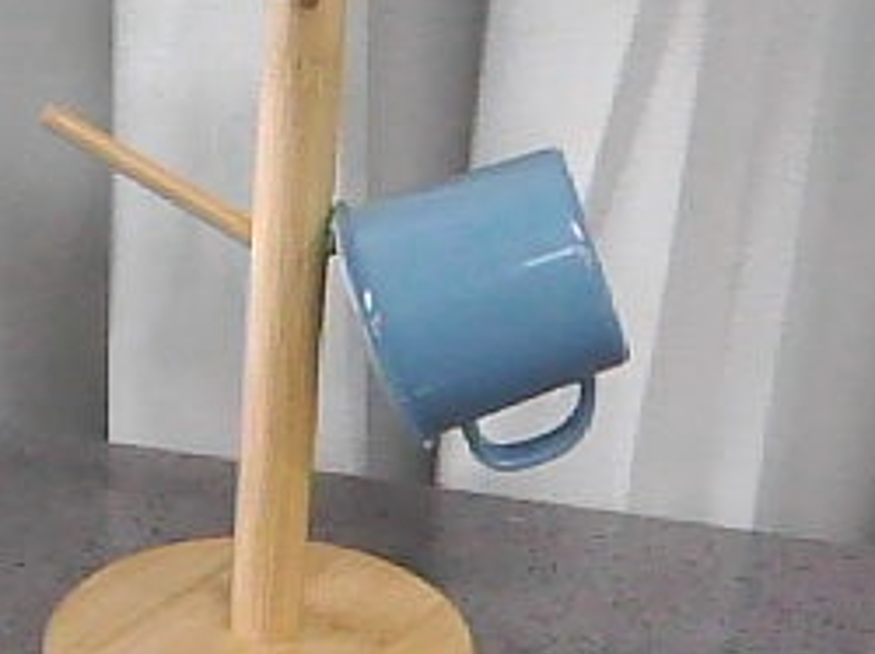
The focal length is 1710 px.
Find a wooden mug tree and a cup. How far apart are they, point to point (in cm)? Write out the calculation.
Wooden mug tree: pixel (264, 652), depth ≈ 52.5 cm
Cup: pixel (474, 274), depth ≈ 46.5 cm
Difference across the image ≈ 12.6 cm
Depth difference = 52.5 - 46.5 = 6.0 cm
Distance = √(difference across the image² + depth difference²) = √(12.6² + 6.0²) = 14.0 cm
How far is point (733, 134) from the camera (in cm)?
61.1
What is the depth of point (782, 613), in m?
0.618
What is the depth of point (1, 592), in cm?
56.3
